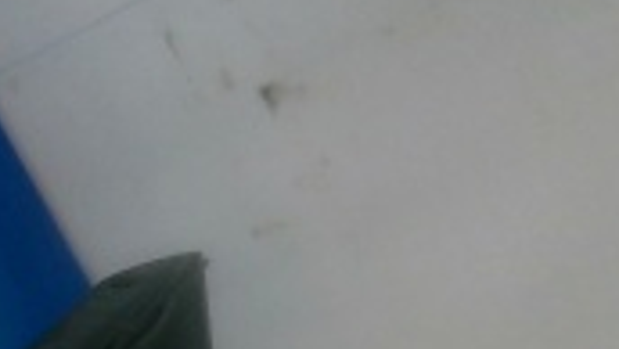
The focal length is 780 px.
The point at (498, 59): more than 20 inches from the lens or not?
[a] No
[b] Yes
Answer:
a
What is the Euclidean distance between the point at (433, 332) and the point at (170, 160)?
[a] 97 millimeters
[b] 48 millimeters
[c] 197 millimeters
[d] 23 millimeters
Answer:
a
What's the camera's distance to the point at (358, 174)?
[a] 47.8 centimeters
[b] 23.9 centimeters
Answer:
b
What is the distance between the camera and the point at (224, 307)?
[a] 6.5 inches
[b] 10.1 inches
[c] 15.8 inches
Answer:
b
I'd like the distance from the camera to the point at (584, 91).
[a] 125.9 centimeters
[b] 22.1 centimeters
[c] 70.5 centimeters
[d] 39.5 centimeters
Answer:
b
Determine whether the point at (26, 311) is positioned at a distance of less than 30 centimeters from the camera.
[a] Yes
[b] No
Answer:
a
